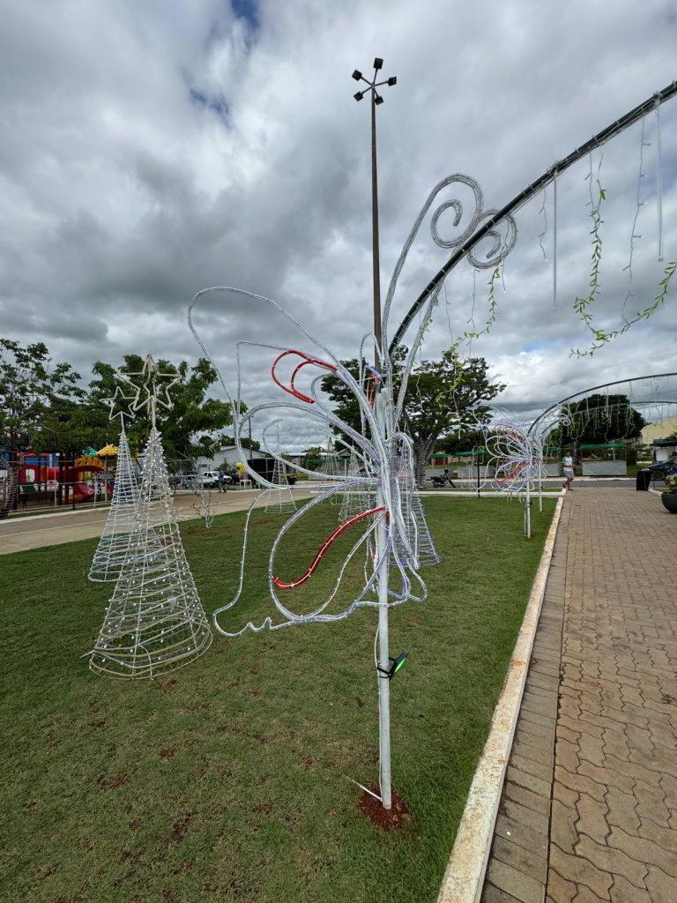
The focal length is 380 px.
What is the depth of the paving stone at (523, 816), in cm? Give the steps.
Edges: (499, 818), (548, 818)
Physical size: about 24.5 cm
Apparent size = 548 - 499 = 49 px
Distance = focal length * physical size / apparent size = 380 * 24.5 / 49 = 190.0 cm
